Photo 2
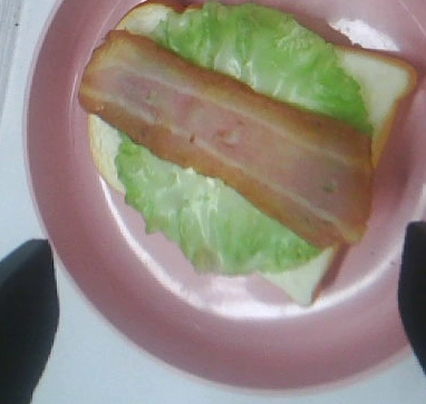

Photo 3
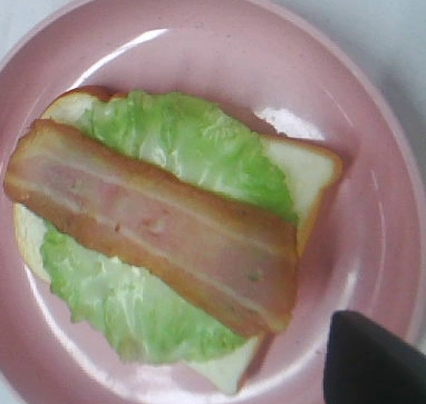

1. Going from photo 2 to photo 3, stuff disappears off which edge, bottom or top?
bottom
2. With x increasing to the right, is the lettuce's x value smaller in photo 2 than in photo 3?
no
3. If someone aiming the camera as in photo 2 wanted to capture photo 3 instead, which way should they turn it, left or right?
right
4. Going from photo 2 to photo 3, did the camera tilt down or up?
up
